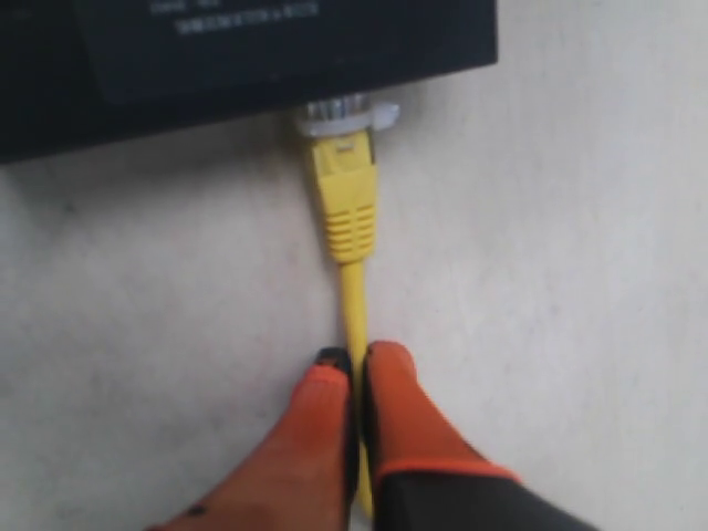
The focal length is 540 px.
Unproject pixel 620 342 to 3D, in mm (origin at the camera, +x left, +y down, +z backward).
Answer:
(-89, 33, -183)

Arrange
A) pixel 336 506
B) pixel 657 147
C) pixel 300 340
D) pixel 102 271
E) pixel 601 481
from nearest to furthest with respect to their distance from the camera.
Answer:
pixel 336 506
pixel 102 271
pixel 300 340
pixel 657 147
pixel 601 481

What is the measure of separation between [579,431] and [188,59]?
0.577 ft

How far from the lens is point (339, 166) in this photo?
0.327 feet

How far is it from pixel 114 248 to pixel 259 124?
0.037m

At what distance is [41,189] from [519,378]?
0.137 meters

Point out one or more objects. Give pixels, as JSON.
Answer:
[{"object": "yellow ethernet cable", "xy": [354, 304]}]

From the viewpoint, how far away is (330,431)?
0.271 feet

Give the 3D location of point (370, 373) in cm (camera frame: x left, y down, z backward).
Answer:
(-0.3, 2.4, -10.2)

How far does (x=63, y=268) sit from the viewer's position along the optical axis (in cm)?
10.3

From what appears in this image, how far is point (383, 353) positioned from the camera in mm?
112

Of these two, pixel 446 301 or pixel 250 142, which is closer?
pixel 250 142

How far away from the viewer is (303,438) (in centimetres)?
8.1

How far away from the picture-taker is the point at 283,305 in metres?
0.126

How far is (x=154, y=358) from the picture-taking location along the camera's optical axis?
0.116 m

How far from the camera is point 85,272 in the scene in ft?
0.344

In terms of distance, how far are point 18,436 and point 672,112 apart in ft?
0.598
